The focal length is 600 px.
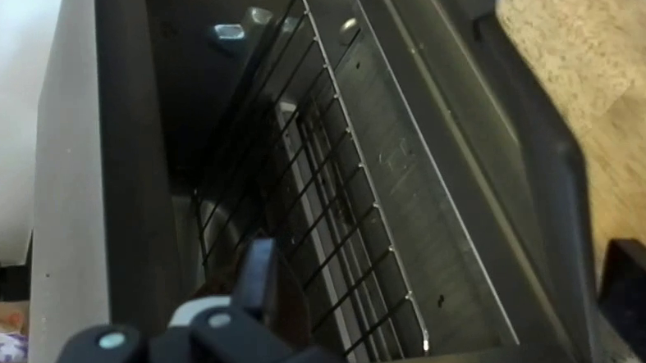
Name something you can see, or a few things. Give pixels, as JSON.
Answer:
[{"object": "oven door", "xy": [544, 139]}]

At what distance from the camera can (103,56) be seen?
0.26 metres

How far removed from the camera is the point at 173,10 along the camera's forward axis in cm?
36.9

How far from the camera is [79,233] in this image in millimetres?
249

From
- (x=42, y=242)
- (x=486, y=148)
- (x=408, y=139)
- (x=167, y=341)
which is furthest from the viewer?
(x=42, y=242)

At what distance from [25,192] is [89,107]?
76.67 inches

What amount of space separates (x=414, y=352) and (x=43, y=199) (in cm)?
26.3

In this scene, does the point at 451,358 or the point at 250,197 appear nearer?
the point at 451,358

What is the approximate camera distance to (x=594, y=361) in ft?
0.78

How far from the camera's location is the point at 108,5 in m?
0.29

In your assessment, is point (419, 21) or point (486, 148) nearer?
point (486, 148)

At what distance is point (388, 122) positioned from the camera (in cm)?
38.2

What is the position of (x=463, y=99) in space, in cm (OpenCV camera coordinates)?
(7.6, -4.4, 32.5)

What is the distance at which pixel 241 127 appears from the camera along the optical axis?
454mm

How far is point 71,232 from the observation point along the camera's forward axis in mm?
267

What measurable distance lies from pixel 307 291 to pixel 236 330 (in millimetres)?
218

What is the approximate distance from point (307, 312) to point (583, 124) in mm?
164

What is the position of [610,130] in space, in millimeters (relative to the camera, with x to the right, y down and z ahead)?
(130, -23, 272)
